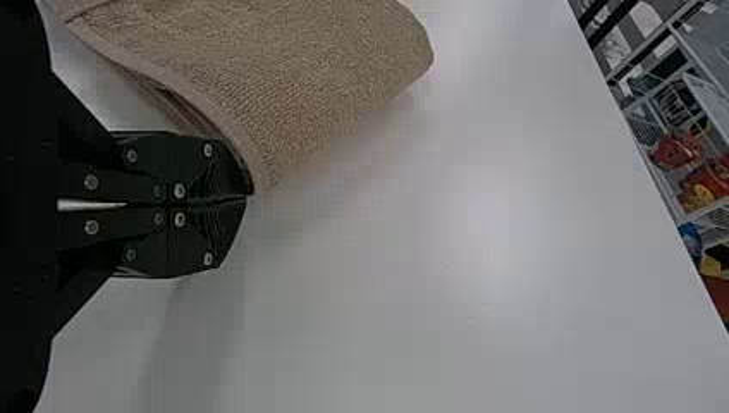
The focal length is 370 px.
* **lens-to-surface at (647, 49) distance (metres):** 1.6
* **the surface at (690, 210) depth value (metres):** 1.3
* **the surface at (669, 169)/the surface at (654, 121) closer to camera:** surface at (669, 169)
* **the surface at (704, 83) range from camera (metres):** 1.5
